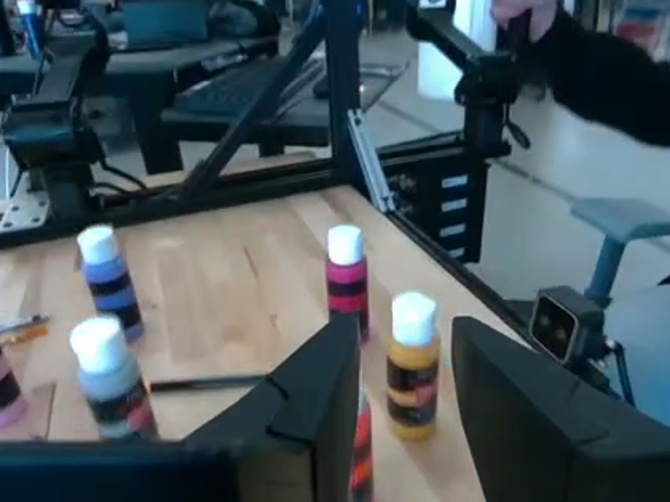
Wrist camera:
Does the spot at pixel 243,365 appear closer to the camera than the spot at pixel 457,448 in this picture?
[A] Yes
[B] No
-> B
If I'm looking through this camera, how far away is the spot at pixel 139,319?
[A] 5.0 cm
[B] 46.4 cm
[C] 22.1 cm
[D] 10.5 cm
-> B
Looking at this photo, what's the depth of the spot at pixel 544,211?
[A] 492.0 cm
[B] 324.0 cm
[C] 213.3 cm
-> C
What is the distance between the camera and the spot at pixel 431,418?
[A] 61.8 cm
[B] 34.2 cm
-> B
